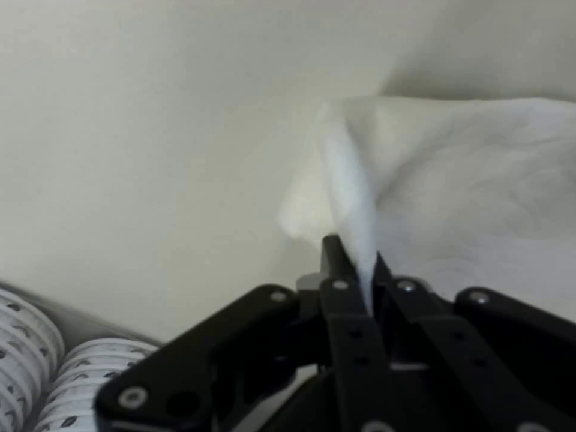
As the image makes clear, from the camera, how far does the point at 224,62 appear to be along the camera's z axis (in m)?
0.18

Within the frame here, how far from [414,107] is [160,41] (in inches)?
4.10

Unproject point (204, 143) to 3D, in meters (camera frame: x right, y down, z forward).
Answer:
(-0.039, -0.034, 0.205)

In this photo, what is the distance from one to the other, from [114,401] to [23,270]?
20.7 centimetres

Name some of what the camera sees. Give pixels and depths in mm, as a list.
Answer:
- white tissue (503, 204): 177 mm

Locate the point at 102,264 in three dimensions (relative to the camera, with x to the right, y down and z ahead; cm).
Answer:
(-10.6, 2.8, 24.7)

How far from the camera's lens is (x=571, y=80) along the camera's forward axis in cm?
19.1

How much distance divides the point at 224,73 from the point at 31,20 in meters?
0.08

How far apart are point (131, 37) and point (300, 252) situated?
0.14 m

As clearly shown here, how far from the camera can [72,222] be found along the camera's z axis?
230 mm

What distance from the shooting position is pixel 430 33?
0.18m

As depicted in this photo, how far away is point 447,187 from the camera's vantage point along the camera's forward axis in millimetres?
172

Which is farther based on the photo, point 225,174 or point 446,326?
point 225,174

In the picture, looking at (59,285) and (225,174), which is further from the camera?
(59,285)

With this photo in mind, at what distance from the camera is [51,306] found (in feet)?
0.87

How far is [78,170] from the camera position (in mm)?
212

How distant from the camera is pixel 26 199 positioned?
0.22 m

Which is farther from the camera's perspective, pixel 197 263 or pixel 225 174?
pixel 197 263
